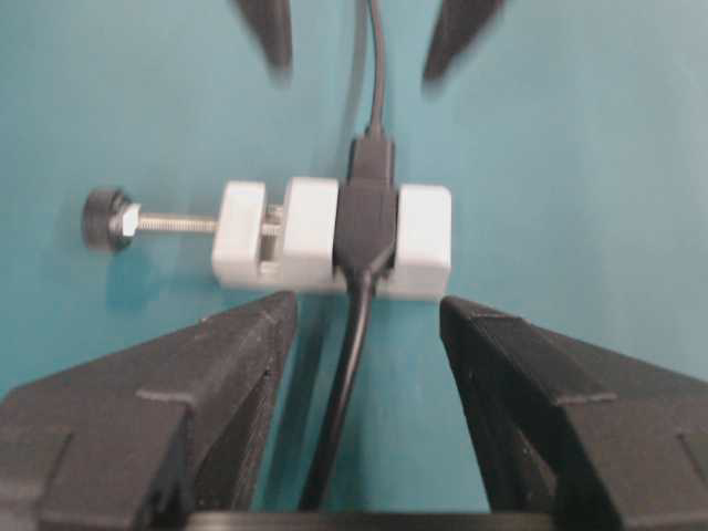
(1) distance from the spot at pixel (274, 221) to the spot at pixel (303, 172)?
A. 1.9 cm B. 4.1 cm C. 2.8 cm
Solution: B.
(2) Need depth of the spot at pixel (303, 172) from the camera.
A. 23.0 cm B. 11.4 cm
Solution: A.
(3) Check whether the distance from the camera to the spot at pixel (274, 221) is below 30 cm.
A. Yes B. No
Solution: A.
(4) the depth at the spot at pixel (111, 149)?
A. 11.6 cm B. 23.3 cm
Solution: B.
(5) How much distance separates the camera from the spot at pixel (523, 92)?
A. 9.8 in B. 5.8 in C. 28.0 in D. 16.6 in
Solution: A.
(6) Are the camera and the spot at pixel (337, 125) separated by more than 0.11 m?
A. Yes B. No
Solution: A.
